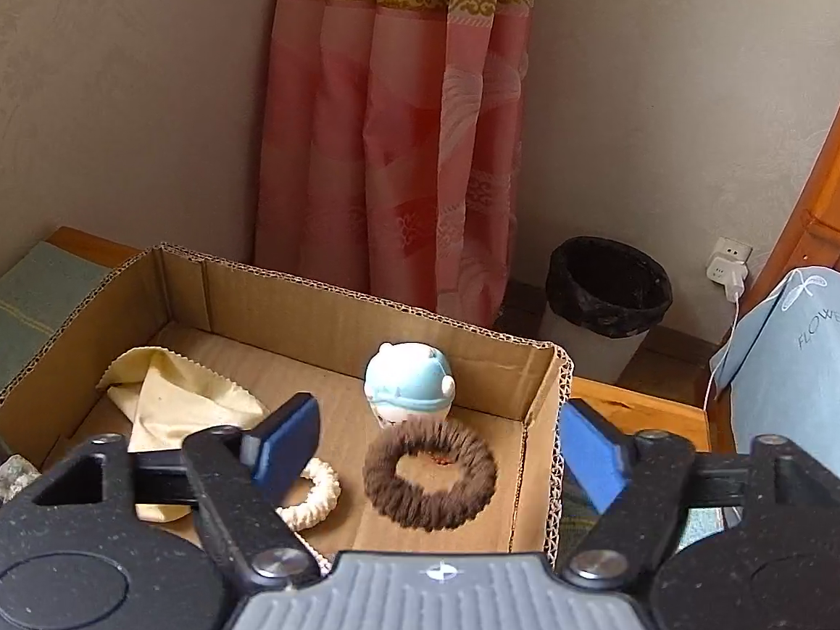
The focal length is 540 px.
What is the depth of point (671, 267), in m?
1.135
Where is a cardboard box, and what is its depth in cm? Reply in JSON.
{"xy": [284, 335], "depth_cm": 31.2}
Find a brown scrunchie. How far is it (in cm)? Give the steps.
Location: (465, 453)
Edges: (364, 470), (496, 478)
Apparent span = √((496 - 364)² + (478 - 470)²) = 132 px
Actual span ≈ 6.9 cm
Depth = focal length × actual span / apparent span = 540 × 6.9 / 132 = 28.2 cm
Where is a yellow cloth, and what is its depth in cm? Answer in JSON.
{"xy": [167, 394], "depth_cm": 25.3}
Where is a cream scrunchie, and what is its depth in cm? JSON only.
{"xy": [320, 502], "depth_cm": 23.6}
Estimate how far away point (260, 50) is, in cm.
65.7
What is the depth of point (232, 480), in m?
0.076
